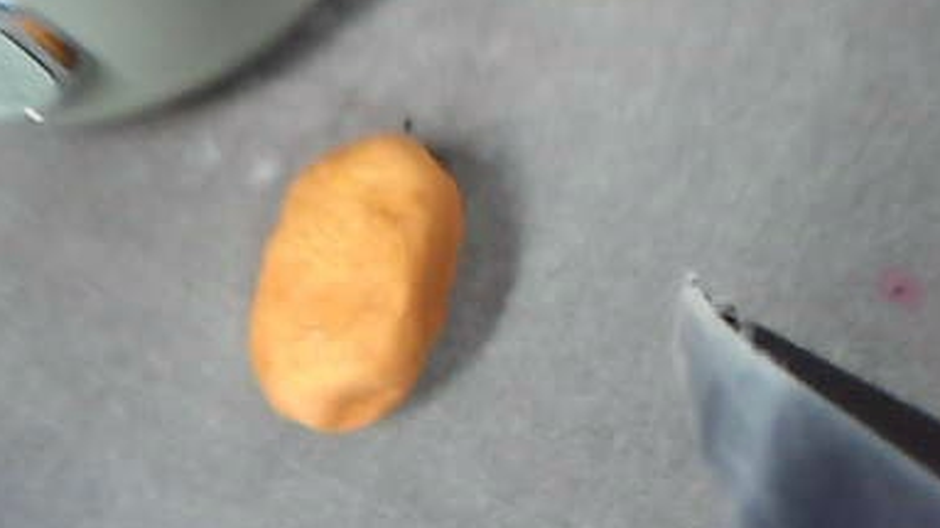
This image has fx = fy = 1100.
real length of the potato (millimeters):
91
the potato span across (millimeters):
58
